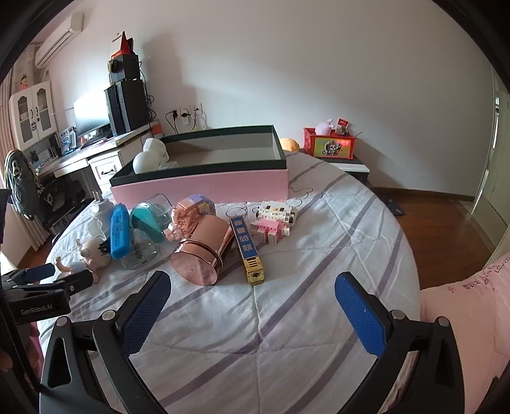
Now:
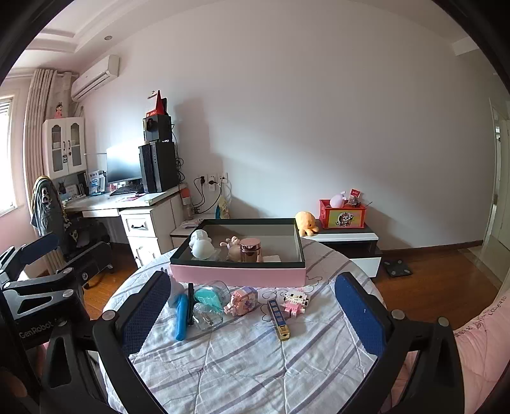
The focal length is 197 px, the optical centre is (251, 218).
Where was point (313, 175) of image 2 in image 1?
[296, 102]
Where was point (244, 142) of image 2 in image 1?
[219, 70]
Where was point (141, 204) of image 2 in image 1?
[109, 147]
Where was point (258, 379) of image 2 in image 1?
[212, 356]
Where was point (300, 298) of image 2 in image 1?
[282, 211]
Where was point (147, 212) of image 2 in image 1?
[115, 154]
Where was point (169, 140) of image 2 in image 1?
[137, 78]
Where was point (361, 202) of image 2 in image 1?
[349, 133]
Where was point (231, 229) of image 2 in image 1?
[194, 144]
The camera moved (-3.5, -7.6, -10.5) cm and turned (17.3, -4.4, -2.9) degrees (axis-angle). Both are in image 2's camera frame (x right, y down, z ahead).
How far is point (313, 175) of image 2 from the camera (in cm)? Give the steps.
Same point in image 1: (296, 102)
Lens distortion: too large to triangulate
Depth ~ 140.7 cm
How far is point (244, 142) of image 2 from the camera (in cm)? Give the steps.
Same point in image 1: (219, 70)
Lens distortion: too large to triangulate
Depth ~ 140.2 cm
